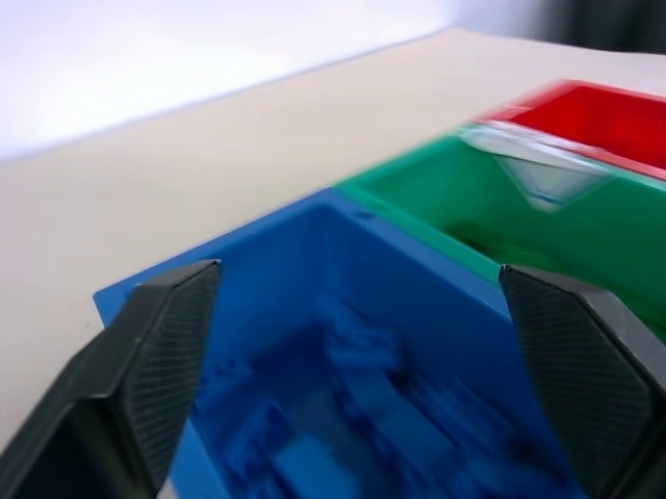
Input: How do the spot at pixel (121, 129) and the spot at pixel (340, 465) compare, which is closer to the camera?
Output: the spot at pixel (340, 465)
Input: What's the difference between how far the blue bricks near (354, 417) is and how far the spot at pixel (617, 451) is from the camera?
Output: 4.8 in
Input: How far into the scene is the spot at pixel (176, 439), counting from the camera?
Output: 2.9 in
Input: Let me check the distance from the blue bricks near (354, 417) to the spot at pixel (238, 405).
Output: 2.1 in
